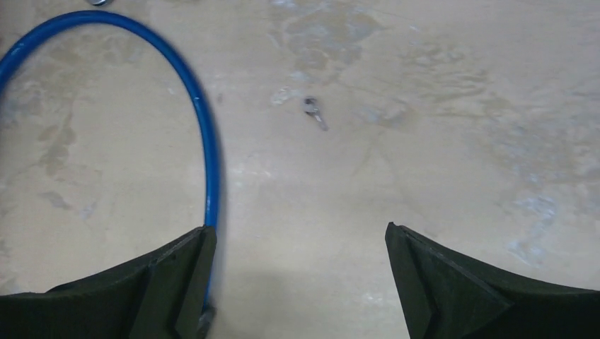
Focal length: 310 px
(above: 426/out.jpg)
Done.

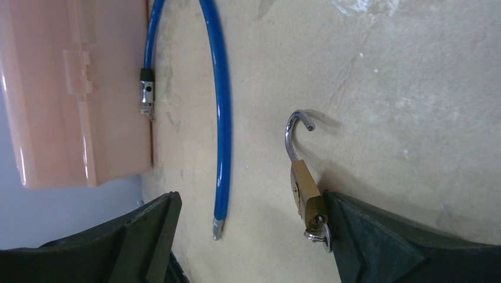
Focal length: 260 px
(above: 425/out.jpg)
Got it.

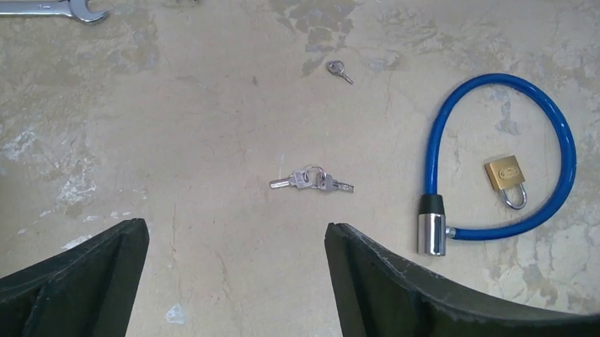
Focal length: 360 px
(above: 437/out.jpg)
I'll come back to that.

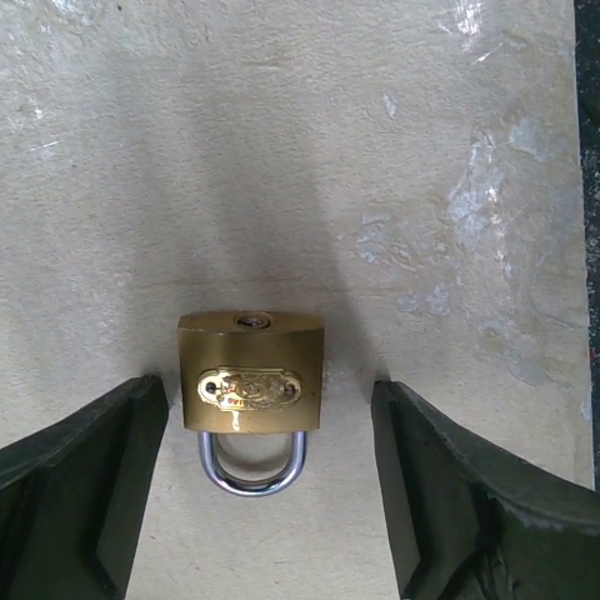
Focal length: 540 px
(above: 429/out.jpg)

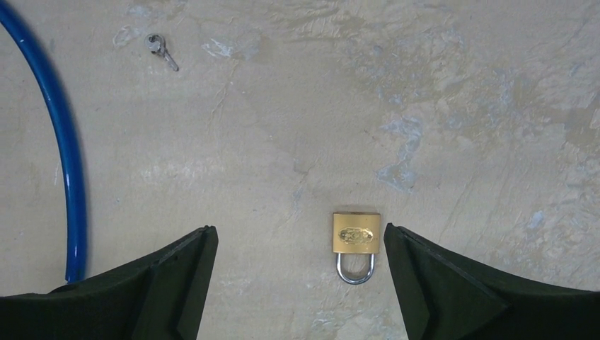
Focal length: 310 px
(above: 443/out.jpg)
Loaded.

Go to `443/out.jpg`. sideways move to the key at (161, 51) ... left: 4.4in
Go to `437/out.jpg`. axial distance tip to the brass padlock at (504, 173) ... 7.0in
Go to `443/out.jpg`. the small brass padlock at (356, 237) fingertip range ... 4.0in
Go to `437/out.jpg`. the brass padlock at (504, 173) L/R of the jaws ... right
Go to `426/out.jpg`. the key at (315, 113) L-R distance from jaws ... right: 0.4in
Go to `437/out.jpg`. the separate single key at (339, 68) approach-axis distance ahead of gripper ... 10.3in
